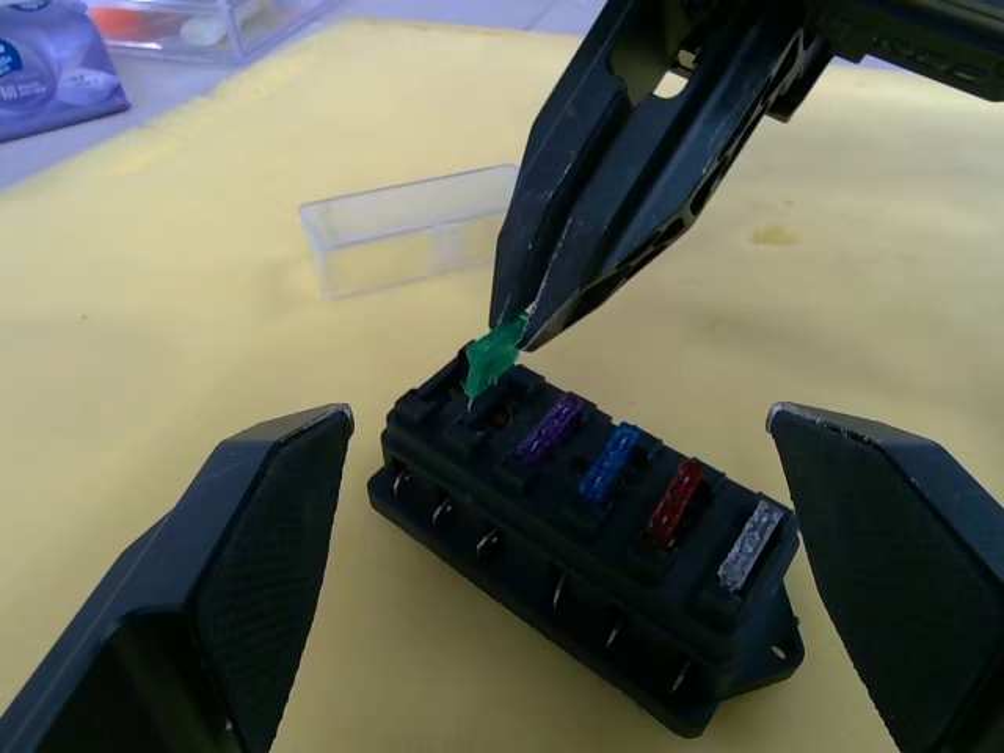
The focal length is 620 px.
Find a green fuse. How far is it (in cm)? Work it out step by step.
Pixel: (498, 355)
Endpoints: (466, 379), (528, 319)
Size in pixels = √((528 - 466)² + (379 - 319)²) = 86 px
True size ≈ 1.8 cm
Depth = focal length × true size / size in pixels = 620 × 1.8 / 86 = 13.0 cm
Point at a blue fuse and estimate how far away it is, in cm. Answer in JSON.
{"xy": [611, 461], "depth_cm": 12.9}
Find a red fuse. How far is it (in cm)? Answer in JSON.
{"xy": [678, 496], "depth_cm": 12.3}
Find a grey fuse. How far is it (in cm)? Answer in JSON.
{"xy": [752, 543], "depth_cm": 11.7}
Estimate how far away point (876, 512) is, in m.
0.074
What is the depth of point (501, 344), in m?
0.124
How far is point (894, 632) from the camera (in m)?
0.070
